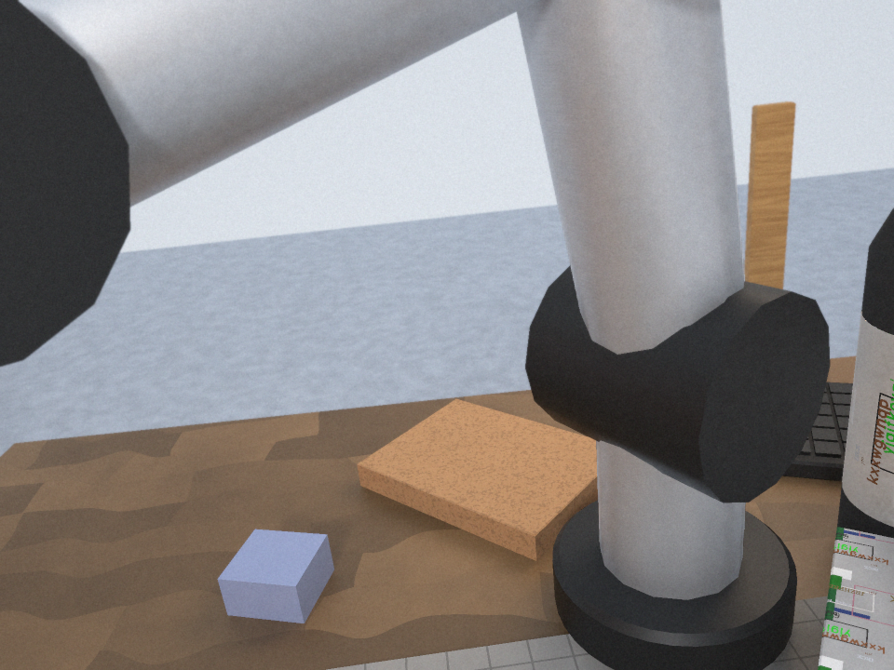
* **more distant: the box at (489,475) or the surface at (867,525):** box at (489,475)
* **range to the surface at (796,258) (centimeters):** 333
* **which farther the block at (277,575) or the surface at (379,401):** surface at (379,401)
* **closest to lens, the surface at (583,429) or the surface at (262,344):** surface at (583,429)
* **the surface at (695,665) depth (from camera) (centimeters):** 36
